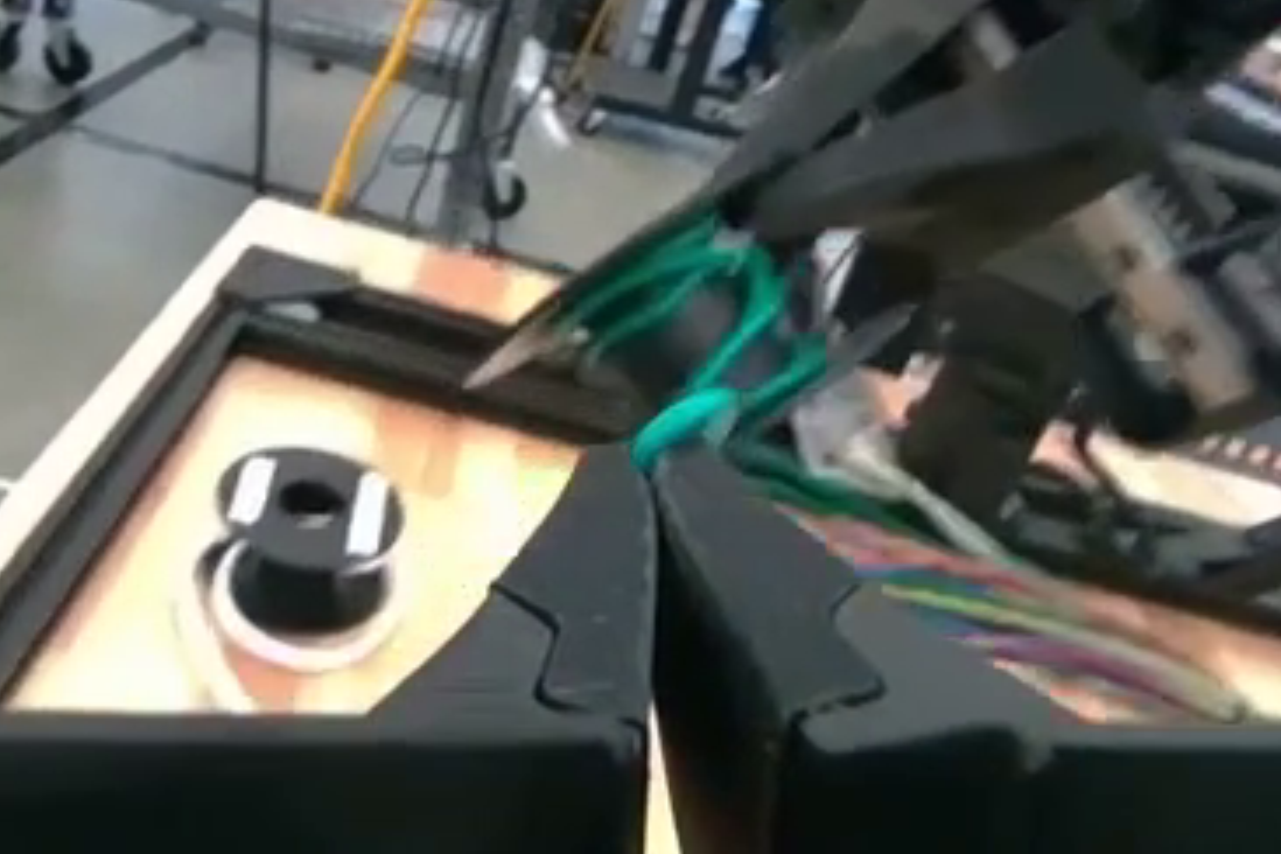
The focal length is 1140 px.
Q: To put the dark round spool at (302, 575) at the image centre by sliding the object itself, should it move right or left?
A) left B) right
A: B
Q: Of the two upright gridlines in a rule-of-thirds overlay, which one, left or right, is closer to the dark round spool at (302, 575)?
A) left B) right
A: A
